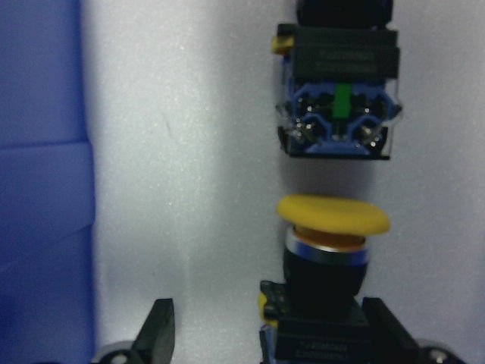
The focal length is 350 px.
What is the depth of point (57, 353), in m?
0.144
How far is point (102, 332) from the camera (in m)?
0.172
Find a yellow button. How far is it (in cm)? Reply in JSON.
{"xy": [334, 215], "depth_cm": 12.8}
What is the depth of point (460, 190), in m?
0.160
